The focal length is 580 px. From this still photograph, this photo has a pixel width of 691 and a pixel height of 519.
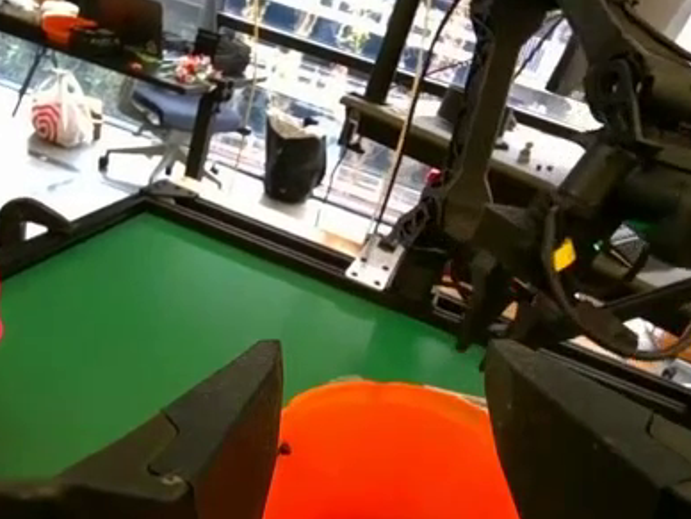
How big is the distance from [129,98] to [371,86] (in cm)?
207.2

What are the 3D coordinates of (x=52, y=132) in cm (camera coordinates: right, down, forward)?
(-156.9, -67.6, 299.3)

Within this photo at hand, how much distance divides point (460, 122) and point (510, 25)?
0.361ft

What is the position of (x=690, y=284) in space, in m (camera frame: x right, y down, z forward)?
(0.362, 0.026, 0.624)

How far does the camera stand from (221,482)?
0.067 m

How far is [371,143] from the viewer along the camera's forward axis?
1150mm

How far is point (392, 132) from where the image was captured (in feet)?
3.564

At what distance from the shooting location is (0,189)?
7.862ft

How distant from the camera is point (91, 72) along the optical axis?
315.6 cm

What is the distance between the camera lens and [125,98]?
286.9cm

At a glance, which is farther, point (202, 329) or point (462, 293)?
point (462, 293)

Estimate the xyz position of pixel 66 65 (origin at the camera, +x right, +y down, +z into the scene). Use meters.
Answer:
(-1.586, -1.103, 3.185)

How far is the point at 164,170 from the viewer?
9.770 ft

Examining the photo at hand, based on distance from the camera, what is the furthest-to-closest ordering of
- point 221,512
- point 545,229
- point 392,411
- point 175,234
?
point 175,234 → point 545,229 → point 392,411 → point 221,512

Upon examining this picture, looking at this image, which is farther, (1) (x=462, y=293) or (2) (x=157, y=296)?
(1) (x=462, y=293)

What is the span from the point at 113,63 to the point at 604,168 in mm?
1797

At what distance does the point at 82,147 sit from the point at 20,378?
301.7cm

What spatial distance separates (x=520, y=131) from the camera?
1.289 metres

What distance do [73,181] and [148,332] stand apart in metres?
2.512

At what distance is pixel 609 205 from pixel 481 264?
0.354 feet

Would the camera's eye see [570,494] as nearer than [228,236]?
Yes

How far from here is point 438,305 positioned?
2.338 ft

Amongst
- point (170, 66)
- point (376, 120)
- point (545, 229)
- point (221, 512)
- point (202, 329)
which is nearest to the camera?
point (221, 512)
